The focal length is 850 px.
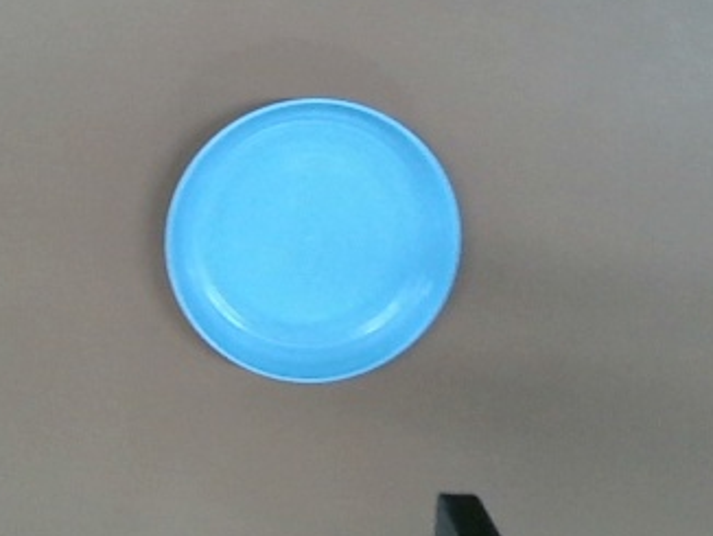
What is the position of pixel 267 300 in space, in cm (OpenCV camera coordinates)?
(-6.3, 2.2, 59.5)

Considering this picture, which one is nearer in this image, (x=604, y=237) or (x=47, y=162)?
(x=47, y=162)

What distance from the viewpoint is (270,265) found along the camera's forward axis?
1.931ft

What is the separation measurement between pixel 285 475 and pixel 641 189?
0.329 meters

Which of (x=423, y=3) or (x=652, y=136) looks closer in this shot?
(x=423, y=3)

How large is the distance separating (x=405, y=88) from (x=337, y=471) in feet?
0.936

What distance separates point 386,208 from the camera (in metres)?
0.586

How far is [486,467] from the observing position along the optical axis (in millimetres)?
660

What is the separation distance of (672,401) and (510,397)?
0.399 ft

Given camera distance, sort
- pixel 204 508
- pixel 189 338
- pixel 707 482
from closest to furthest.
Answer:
1. pixel 189 338
2. pixel 204 508
3. pixel 707 482

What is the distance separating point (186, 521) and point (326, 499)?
10.6cm

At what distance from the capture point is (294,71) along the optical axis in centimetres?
55.9

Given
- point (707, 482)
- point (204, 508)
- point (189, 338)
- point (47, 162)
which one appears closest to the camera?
point (47, 162)

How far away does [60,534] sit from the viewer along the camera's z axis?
0.630 m

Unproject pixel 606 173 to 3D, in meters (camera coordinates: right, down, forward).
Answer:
(0.172, -0.067, 0.610)

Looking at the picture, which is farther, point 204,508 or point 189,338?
point 204,508

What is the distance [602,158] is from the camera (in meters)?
0.607

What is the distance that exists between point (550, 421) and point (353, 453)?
14.7 centimetres

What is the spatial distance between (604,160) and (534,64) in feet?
0.279

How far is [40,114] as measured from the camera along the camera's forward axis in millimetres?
543

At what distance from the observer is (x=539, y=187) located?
0.606m

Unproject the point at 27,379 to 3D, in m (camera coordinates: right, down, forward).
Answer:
(-0.237, 0.081, 0.593)

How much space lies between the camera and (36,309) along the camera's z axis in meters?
0.580
